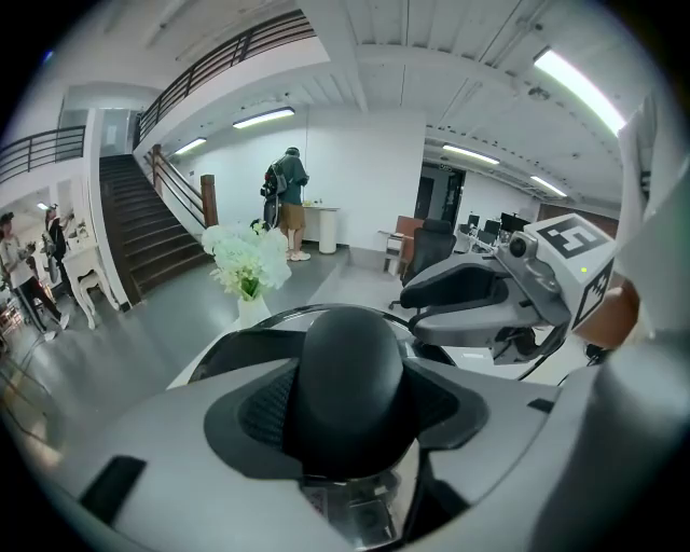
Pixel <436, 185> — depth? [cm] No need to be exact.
498 centimetres
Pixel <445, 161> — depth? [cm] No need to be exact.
334 centimetres
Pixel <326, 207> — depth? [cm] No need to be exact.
232 centimetres
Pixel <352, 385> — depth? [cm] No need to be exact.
8 centimetres
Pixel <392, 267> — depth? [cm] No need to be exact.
259 centimetres
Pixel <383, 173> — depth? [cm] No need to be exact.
233 centimetres
